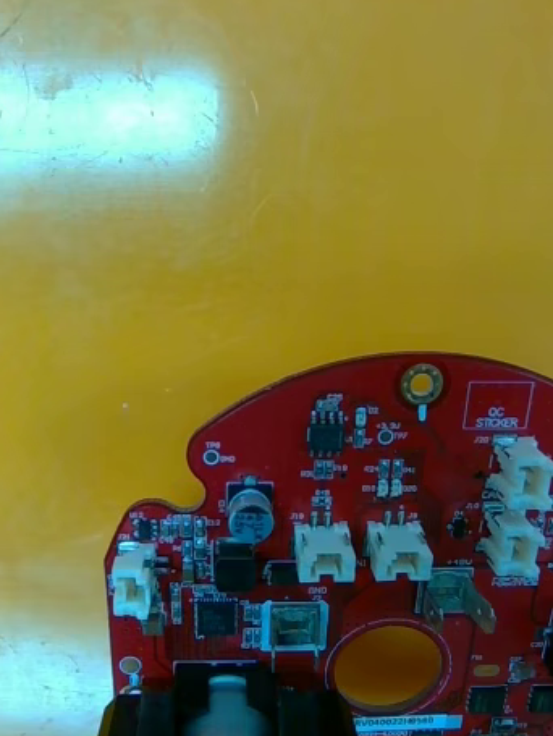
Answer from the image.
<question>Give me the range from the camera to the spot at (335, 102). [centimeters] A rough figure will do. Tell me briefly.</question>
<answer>11 cm.</answer>
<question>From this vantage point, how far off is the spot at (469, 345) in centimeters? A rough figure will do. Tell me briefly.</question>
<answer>12 cm from the camera.</answer>
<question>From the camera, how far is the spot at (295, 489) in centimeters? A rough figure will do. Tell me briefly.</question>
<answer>It's about 10 cm away.</answer>
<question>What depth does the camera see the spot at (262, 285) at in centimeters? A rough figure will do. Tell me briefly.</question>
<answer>About 12 cm from the camera.</answer>
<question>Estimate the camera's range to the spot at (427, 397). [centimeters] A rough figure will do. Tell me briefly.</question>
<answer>I'd say 10 cm.</answer>
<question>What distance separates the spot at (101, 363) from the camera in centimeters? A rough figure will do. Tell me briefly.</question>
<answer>Depth: 12 cm.</answer>
